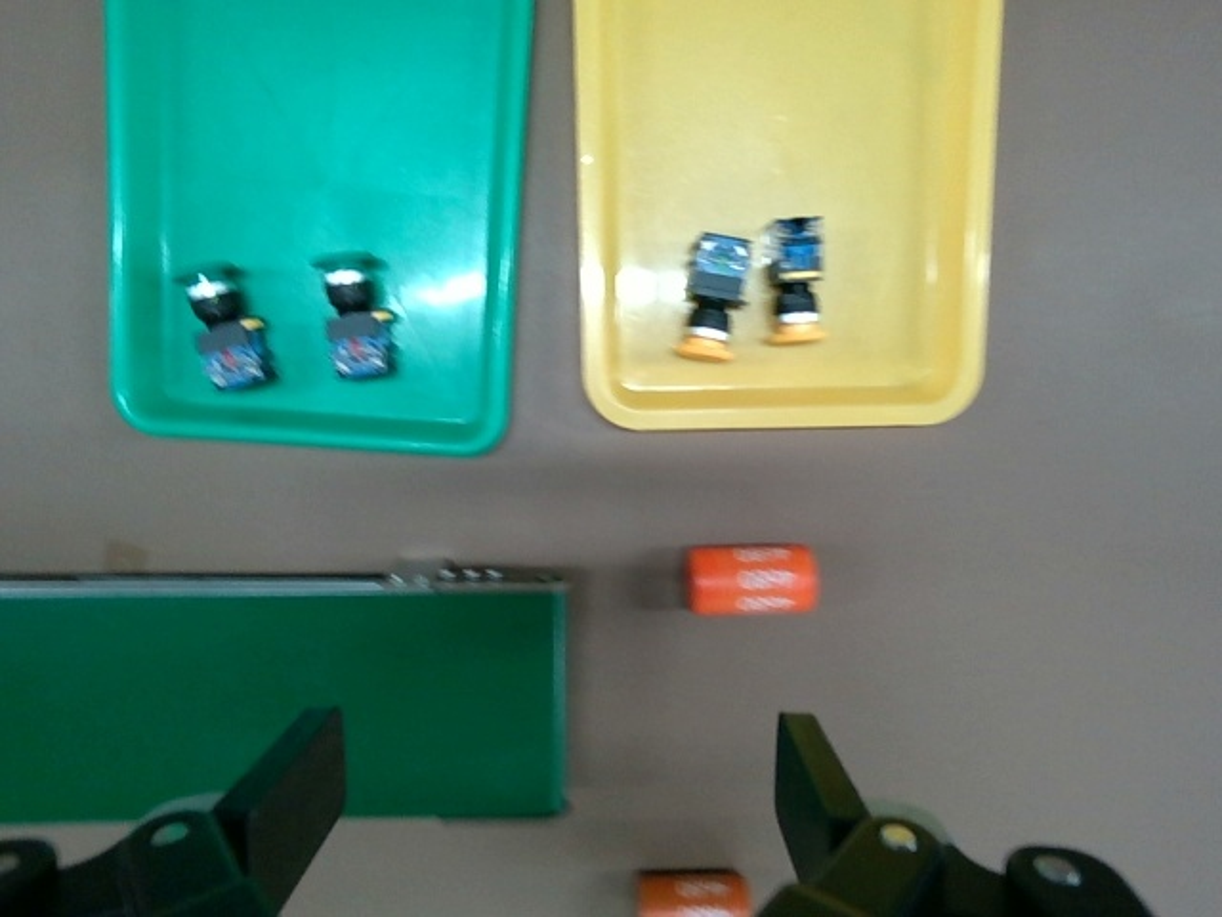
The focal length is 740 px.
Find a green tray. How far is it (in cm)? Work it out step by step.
Location: (316, 117)
Endpoints: (109, 228), (516, 228)
Size in the image = 516 − 109 = 407 px
Real size ≈ 25.4 cm
Distance from the camera = focal length × real size ÷ size in the image = 740 × 25.4 ÷ 407 = 46.2 cm
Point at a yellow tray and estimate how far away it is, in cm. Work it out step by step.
Location: (781, 117)
Endpoints: (579, 215), (991, 215)
Size in the image = 991 − 579 = 412 px
Real size ≈ 26.8 cm
Distance from the camera = focal length × real size ÷ size in the image = 740 × 26.8 ÷ 412 = 48.1 cm
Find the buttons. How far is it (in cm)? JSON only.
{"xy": [230, 329], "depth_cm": 46.2}
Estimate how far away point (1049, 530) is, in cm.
53.7
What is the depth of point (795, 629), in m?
0.54
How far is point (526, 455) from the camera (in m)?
0.51
